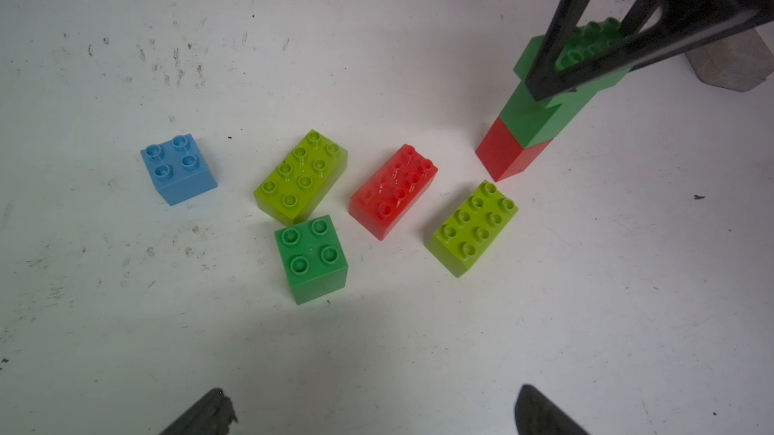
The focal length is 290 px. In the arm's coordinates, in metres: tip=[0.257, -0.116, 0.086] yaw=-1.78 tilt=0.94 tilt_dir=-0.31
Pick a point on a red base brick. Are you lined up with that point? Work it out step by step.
Red base brick: at (501, 151)
Spot straight below the gripper: (356, 397)
Error right in the picture ≈ 0.106 m
Error up in the picture ≈ 0.157 m
Picture right, in the arm's axes = (cos(yaw), sin(yaw)) = (cos(-1.78), sin(-1.78)) = (-0.208, -0.978)
Picture up, in the arm's axes = (-sin(yaw), cos(yaw)) = (0.978, -0.208)
Move = error right × picture right + error up × picture up = 0.106 × (-0.208, -0.978) + 0.157 × (0.978, -0.208) = (0.131, -0.136) m
New position = tip + move = (0.257, -0.116) + (0.131, -0.136) = (0.388, -0.252) m
Distance to move = √(0.131² + (-0.136)²) = 0.189 m
Lined up (within 0.02 m)? 0.189 ≥ 0.02, so no
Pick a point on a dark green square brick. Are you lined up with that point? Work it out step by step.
Dark green square brick: at (311, 256)
Spot straight below the gripper: (356, 397)
Error right in the picture ≈ -0.029 m
Error up in the picture ≈ 0.062 m
Picture right, in the arm's axes = (cos(yaw), sin(yaw)) = (cos(-1.78), sin(-1.78)) = (-0.208, -0.978)
Picture up, in the arm's axes = (-sin(yaw), cos(yaw)) = (0.978, -0.208)
Move = error right × picture right + error up × picture up = -0.029 × (-0.208, -0.978) + 0.062 × (0.978, -0.208) = (0.067, 0.015) m
New position = tip + move = (0.257, -0.116) + (0.067, 0.015) = (0.324, -0.101) m
Distance to move = √(0.067² + 0.015²) = 0.069 m
Lined up (within 0.02 m)? 0.069 ≥ 0.02, so no
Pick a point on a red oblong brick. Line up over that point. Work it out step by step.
Red oblong brick: at (392, 192)
Spot straight below the gripper: (356, 397)
Error right in the picture ≈ 0.020 m
Error up in the picture ≈ 0.118 m
Picture right, in the arm's axes = (cos(yaw), sin(yaw)) = (cos(-1.78), sin(-1.78)) = (-0.208, -0.978)
Picture up, in the arm's axes = (-sin(yaw), cos(yaw)) = (0.978, -0.208)
Move = error right × picture right + error up × picture up = 0.020 × (-0.208, -0.978) + 0.118 × (0.978, -0.208) = (0.111, -0.044) m
New position = tip + move = (0.257, -0.116) + (0.111, -0.044) = (0.368, -0.160) m
Distance to move = √(0.111² + (-0.044)²) = 0.119 m
Lined up to begin with (within 0.02 m)? 0.119 ≥ 0.02, so no
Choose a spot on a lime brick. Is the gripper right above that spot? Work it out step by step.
Lime brick: at (299, 177)
Spot straight below the gripper: (356, 397)
Error right in the picture ≈ -0.044 m
Error up in the picture ≈ 0.124 m
Picture right, in the arm's axes = (cos(yaw), sin(yaw)) = (cos(-1.78), sin(-1.78)) = (-0.208, -0.978)
Picture up, in the arm's axes = (-sin(yaw), cos(yaw)) = (0.978, -0.208)
Move = error right × picture right + error up × picture up = -0.044 × (-0.208, -0.978) + 0.124 × (0.978, -0.208) = (0.130, 0.017) m
New position = tip + move = (0.257, -0.116) + (0.130, 0.017) = (0.387, -0.099) m
Distance to move = √(0.130² + 0.017²) = 0.131 m
Lined up (within 0.02 m)? 0.131 ≥ 0.02, so no
